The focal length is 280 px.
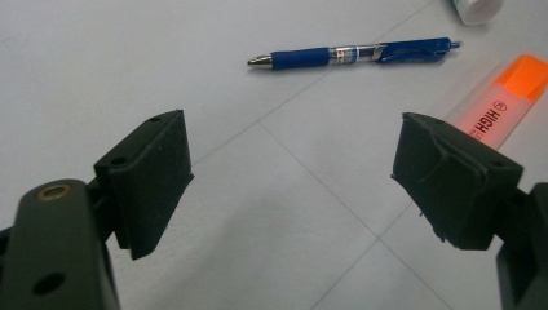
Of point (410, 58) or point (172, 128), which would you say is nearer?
point (172, 128)

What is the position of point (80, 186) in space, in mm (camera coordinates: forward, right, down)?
(71, -50, 8)

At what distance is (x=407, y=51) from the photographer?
0.621 ft

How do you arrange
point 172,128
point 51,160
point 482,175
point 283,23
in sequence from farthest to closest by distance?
point 283,23, point 51,160, point 172,128, point 482,175

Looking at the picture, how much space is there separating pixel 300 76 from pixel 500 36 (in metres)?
0.157

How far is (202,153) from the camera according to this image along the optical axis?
0.160 metres

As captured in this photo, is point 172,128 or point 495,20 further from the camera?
point 495,20

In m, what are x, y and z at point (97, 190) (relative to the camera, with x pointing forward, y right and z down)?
(0.073, -0.046, 0.009)

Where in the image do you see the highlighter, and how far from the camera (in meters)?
(500, 102), 0.159 meters

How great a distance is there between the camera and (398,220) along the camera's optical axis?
0.463 ft

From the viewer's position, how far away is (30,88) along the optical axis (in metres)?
0.182

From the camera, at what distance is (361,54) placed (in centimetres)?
18.9

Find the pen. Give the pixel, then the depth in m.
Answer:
(354, 53), 0.188 m

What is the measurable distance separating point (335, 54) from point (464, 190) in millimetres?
138

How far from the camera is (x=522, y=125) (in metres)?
0.168

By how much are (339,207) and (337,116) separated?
0.058 m

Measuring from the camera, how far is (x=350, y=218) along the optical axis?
0.464 feet

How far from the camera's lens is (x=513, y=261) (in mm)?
63

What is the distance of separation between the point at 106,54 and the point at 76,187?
0.541 feet
